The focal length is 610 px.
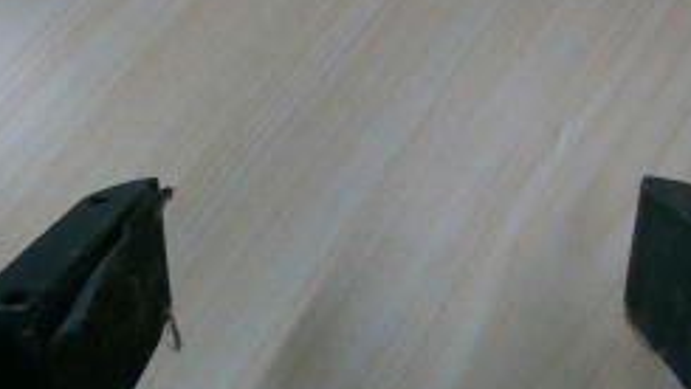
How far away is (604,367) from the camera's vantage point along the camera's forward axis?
0.373ft

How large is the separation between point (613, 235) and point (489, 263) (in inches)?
0.99

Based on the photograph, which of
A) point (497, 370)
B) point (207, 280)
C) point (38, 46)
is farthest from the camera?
point (38, 46)

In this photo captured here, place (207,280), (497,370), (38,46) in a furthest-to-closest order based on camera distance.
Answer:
(38,46) → (207,280) → (497,370)

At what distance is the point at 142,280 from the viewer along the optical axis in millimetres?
89

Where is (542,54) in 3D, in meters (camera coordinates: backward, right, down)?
(-0.142, 0.046, -0.033)

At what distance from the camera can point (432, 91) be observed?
145 mm

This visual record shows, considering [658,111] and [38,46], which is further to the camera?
[38,46]

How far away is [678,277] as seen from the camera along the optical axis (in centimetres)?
8.4

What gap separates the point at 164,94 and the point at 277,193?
0.05 metres

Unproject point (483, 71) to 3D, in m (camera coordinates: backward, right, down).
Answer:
(-0.143, 0.033, -0.029)

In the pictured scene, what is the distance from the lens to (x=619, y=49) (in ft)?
0.45

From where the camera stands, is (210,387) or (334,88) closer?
(210,387)

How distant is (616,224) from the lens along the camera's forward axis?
4.84 inches

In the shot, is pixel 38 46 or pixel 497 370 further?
pixel 38 46

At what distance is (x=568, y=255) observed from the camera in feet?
0.40

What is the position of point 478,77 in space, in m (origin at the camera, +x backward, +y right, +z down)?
(-0.143, 0.031, -0.028)

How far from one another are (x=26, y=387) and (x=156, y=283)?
0.03 metres

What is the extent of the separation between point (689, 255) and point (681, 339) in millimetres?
13

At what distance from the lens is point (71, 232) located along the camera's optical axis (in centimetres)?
8.0

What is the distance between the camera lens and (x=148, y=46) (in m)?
0.17

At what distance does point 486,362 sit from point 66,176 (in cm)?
11.5
